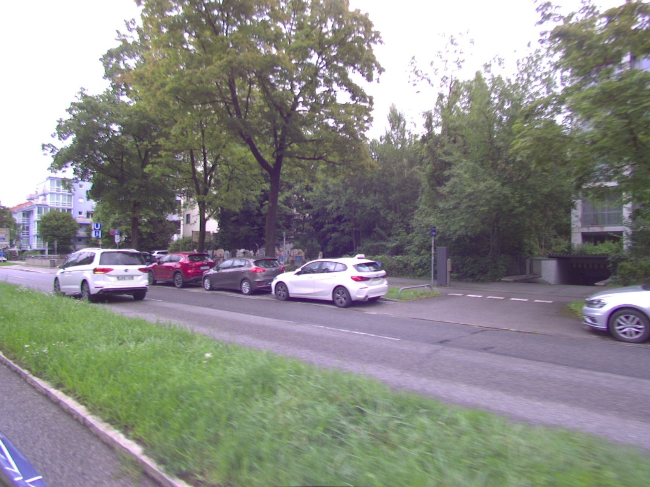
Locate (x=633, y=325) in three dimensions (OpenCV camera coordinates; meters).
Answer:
(5.78, 1.50, 7.64)

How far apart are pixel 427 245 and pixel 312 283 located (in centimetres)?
1089

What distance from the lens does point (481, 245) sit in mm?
20720

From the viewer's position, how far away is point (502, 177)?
1678cm

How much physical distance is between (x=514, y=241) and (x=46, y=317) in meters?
21.7

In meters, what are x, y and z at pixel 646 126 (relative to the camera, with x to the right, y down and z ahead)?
(7.23, -2.57, 9.16)

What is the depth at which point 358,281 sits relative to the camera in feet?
39.0

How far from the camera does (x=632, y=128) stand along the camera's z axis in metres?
9.64

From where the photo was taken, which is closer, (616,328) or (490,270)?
(616,328)

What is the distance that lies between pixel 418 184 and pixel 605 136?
18.8m

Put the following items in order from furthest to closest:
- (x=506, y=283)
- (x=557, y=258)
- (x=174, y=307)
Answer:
1. (x=557, y=258)
2. (x=506, y=283)
3. (x=174, y=307)

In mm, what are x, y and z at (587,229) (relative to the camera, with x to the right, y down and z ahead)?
(18822, -982, 29201)

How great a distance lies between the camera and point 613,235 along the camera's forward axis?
95.2ft

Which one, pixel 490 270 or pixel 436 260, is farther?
pixel 436 260

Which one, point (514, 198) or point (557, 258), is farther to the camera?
point (557, 258)

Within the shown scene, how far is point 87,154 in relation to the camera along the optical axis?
2571 centimetres

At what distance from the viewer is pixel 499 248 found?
19.2m

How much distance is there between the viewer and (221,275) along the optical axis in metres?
16.6

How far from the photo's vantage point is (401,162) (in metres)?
30.8

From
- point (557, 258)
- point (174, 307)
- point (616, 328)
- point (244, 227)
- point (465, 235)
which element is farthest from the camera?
point (244, 227)

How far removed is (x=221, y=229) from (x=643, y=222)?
31.9 m

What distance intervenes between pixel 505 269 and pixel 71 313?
17073 millimetres

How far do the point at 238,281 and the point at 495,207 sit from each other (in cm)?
1049
